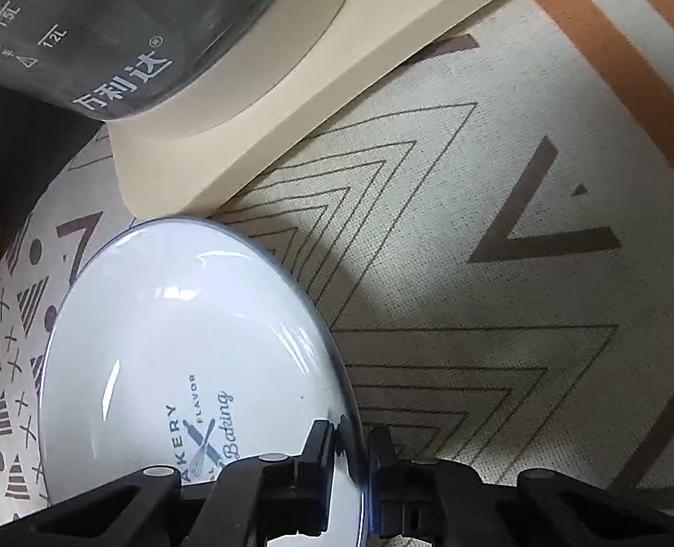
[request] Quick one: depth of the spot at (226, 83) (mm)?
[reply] It's 162 millimetres away.
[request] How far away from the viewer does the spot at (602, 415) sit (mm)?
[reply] Roughly 126 millimetres.
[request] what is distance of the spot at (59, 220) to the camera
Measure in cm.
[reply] About 27.1 centimetres.
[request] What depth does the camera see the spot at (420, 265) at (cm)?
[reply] 16.1 centimetres or so.
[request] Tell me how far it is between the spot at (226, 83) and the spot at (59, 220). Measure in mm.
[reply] Estimated: 166 millimetres.
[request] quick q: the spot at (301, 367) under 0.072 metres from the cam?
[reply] Nope
